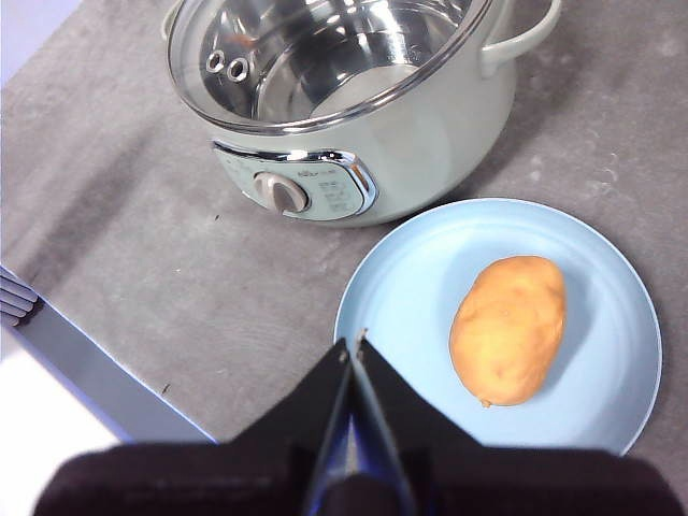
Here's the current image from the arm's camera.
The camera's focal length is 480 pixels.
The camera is 33.6 centimetres above the tabletop.
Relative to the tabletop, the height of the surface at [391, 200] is 5.2 centimetres.
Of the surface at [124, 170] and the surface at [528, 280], the surface at [124, 170] is lower.
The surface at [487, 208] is 2.1 centimetres above the tabletop.
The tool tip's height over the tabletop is 21.0 centimetres.
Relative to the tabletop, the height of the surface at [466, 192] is 0.0 centimetres.
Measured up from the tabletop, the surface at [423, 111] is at 11.2 centimetres.
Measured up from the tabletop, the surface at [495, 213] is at 1.8 centimetres.
